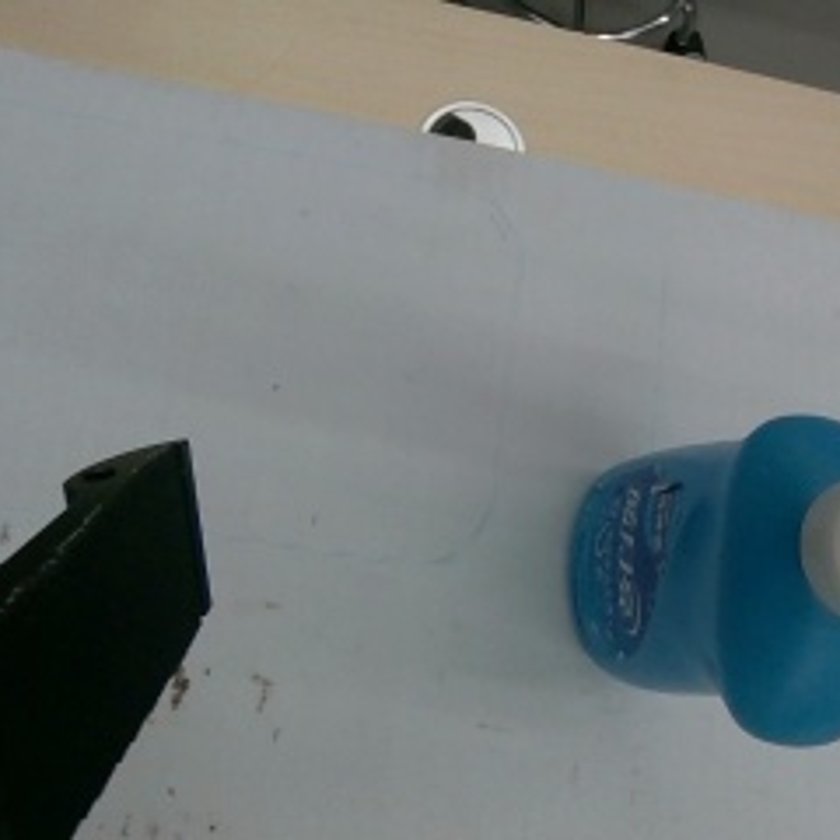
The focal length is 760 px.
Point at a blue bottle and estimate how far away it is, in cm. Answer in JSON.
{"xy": [705, 621], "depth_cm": 19.7}
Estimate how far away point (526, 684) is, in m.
0.327
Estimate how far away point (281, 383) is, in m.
0.336
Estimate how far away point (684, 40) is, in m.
1.103
